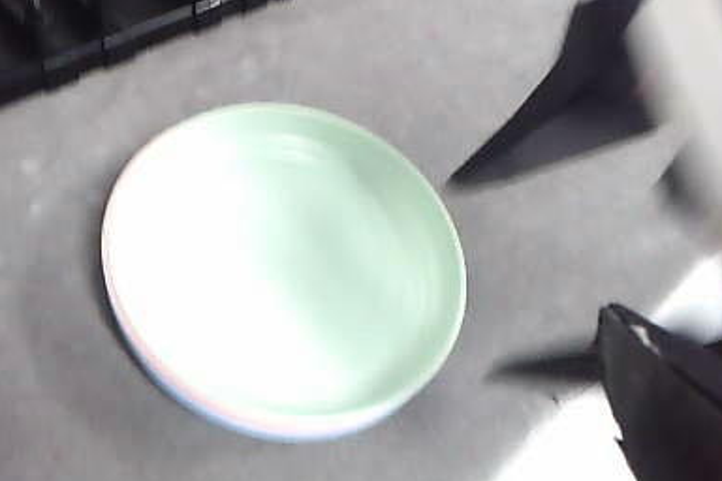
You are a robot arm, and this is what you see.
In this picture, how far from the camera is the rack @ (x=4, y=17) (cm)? Roughly 57.4cm from the viewpoint.
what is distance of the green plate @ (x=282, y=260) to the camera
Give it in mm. Roughly 513mm from the viewpoint.
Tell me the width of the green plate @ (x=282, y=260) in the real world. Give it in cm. About 21.4cm, judging by the image.
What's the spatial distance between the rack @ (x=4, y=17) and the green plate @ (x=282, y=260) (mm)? That's roughly 250mm.
